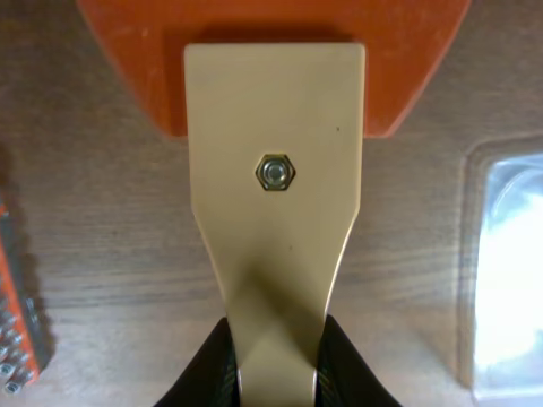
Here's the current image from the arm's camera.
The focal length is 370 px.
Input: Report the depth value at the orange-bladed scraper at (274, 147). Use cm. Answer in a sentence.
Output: The camera sees the orange-bladed scraper at (274, 147) at a depth of 7.1 centimetres.
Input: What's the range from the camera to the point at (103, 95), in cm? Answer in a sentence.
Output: The point at (103, 95) is at a depth of 17.7 centimetres.
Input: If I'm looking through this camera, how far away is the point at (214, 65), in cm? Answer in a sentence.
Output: The point at (214, 65) lies at roughly 6.8 centimetres from the camera.
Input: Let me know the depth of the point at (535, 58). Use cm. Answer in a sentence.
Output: Looking through the camera, the point at (535, 58) is about 17.2 centimetres away.
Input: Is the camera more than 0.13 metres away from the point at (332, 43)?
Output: No.
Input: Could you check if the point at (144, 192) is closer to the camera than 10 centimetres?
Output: No.
